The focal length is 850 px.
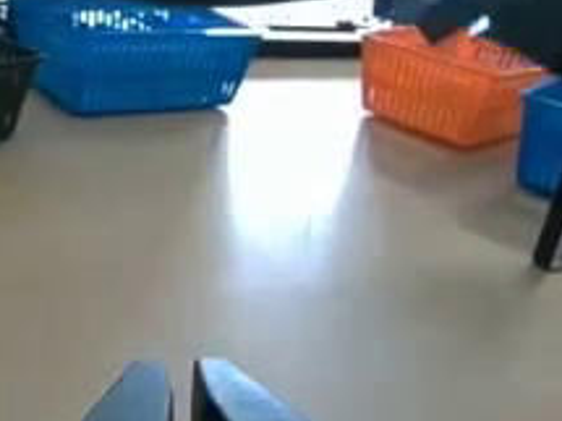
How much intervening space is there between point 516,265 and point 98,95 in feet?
0.904

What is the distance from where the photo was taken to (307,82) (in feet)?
2.415

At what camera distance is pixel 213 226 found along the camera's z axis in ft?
1.444

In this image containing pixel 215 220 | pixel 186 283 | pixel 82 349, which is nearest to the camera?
pixel 82 349

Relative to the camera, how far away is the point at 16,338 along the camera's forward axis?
0.311m

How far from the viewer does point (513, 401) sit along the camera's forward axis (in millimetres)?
349

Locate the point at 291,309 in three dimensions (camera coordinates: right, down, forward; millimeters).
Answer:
(3, 44, 377)

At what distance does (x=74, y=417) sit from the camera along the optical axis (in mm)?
277

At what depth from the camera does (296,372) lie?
1.089ft

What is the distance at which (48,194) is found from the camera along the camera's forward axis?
17.03 inches

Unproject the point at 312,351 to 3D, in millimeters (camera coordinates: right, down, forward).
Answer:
(12, 57, 349)

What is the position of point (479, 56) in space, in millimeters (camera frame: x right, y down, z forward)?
(150, -119, 710)

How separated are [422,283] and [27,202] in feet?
0.656

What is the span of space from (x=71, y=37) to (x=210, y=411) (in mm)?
486

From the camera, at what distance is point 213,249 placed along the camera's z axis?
415 millimetres

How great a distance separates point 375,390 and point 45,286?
0.141m

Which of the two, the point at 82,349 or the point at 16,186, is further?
the point at 16,186

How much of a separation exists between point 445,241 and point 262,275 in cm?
12.8

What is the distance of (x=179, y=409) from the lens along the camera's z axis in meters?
0.296

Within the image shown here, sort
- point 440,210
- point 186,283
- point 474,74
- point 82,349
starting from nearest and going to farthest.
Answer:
point 82,349
point 186,283
point 440,210
point 474,74

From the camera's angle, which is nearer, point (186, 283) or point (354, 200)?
point (186, 283)

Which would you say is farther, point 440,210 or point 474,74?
point 474,74

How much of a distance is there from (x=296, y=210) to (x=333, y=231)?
28 millimetres
